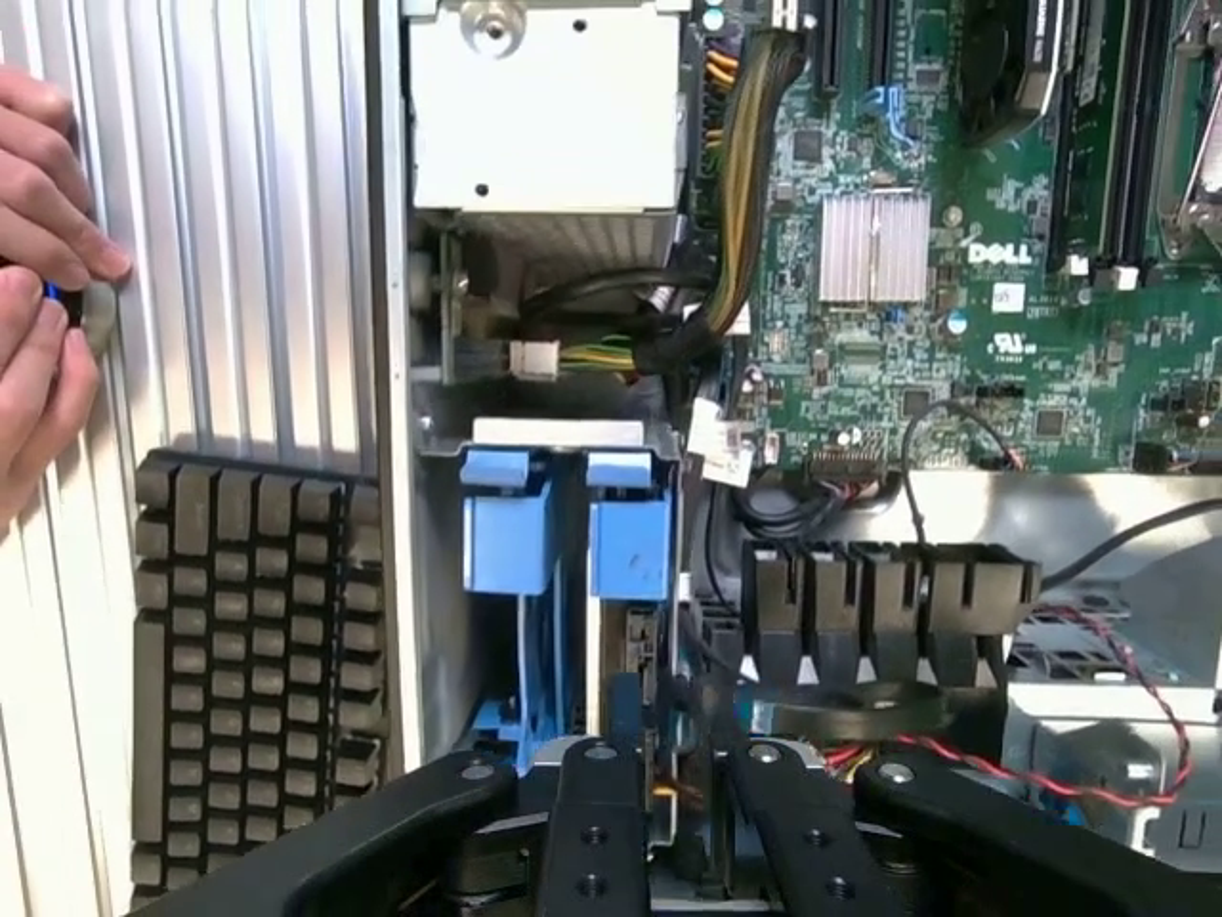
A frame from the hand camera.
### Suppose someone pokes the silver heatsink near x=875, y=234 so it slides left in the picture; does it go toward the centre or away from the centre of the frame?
toward the centre

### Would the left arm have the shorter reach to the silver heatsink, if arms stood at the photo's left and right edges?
no

